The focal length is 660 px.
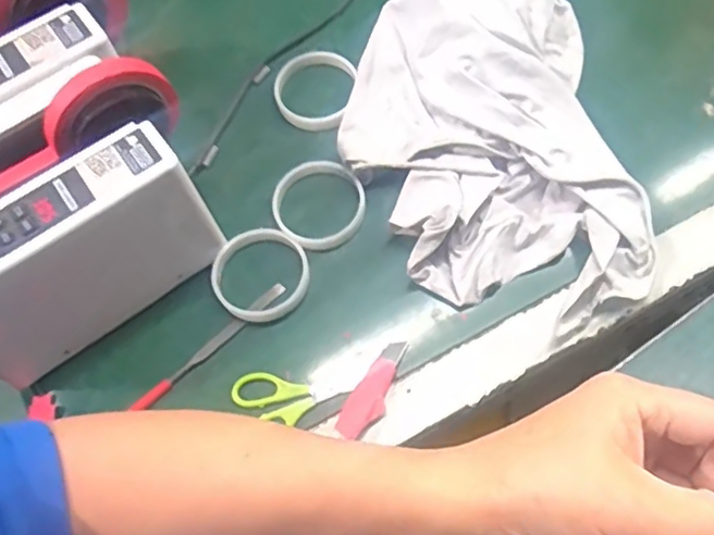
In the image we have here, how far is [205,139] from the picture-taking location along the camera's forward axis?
25.59 inches

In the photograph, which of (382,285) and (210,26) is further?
(210,26)

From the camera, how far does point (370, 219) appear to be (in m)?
0.60

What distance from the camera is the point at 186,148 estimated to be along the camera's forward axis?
2.109ft

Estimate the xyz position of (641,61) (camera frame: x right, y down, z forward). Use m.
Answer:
(0.283, -0.204, 0.644)

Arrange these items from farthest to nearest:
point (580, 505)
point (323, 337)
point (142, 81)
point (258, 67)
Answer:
point (258, 67)
point (323, 337)
point (142, 81)
point (580, 505)

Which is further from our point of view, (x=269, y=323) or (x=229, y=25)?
(x=229, y=25)

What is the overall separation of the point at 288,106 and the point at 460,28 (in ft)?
0.59

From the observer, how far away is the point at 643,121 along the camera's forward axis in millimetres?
615

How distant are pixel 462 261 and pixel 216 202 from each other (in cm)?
23.9

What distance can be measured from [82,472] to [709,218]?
1.751ft

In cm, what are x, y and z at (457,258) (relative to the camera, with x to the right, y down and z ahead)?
(8.8, -0.8, 56.7)

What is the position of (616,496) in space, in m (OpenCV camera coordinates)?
(0.081, 0.071, 0.200)

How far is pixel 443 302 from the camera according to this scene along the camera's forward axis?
1.832 feet

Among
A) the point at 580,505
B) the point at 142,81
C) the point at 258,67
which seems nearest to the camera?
the point at 580,505

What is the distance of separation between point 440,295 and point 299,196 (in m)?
0.17

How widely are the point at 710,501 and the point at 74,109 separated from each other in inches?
18.05

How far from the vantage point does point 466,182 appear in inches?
22.51

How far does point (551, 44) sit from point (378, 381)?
372mm

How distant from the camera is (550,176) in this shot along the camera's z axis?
1.888 ft

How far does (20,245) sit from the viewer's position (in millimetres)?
456

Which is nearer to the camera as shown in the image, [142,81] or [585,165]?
[142,81]

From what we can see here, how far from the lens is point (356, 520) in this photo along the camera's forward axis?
0.23 meters
